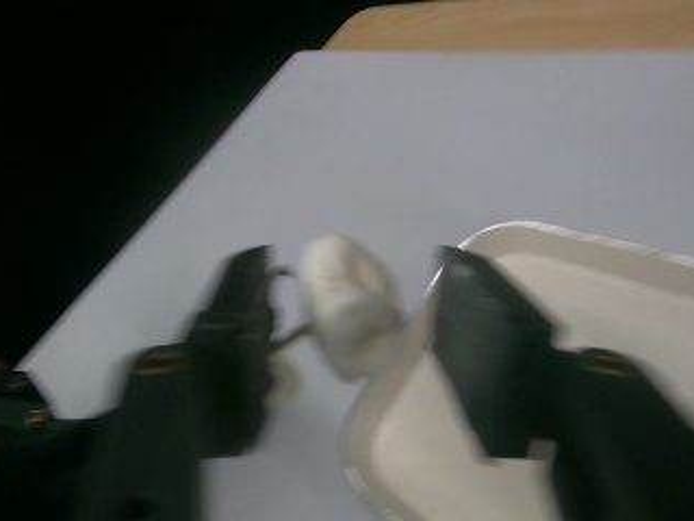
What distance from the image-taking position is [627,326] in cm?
20.9

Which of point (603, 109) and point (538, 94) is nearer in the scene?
point (603, 109)

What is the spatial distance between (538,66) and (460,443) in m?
0.253

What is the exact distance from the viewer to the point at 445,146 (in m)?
0.323

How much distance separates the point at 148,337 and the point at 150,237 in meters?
0.120

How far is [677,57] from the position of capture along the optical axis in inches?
10.99

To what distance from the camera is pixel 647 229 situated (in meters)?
0.232

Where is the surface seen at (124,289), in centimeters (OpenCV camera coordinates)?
(-20.0, 2.6, 40.6)

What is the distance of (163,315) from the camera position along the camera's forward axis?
14.17 inches

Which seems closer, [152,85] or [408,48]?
[408,48]

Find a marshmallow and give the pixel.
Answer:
[348,305]

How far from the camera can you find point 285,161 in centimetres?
40.2

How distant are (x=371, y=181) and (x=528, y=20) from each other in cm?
19.2

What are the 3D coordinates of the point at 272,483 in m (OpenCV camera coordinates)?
(-0.039, 0.116, 0.242)

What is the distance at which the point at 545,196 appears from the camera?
0.266 metres

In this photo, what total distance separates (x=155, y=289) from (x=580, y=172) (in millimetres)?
320

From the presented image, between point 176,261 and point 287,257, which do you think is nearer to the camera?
point 287,257

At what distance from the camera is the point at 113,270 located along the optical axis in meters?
0.433
